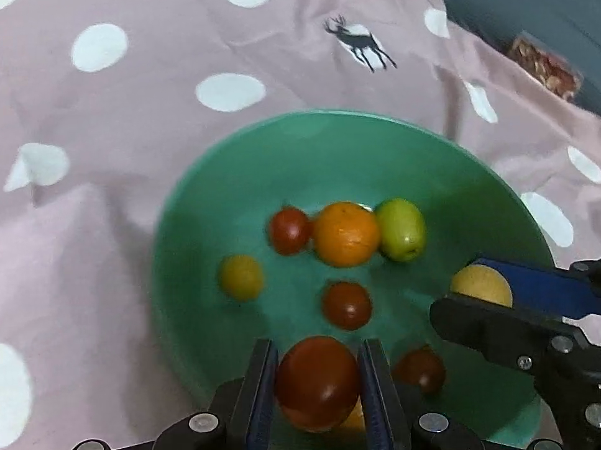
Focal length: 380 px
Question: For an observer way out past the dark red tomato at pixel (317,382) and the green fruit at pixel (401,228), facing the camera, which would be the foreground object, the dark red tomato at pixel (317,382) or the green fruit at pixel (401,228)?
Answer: the green fruit

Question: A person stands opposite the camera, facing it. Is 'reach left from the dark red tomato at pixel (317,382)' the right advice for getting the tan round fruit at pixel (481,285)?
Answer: yes

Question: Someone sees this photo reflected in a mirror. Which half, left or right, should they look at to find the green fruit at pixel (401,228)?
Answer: left

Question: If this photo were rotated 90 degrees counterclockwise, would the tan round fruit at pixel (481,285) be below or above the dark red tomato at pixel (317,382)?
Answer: above

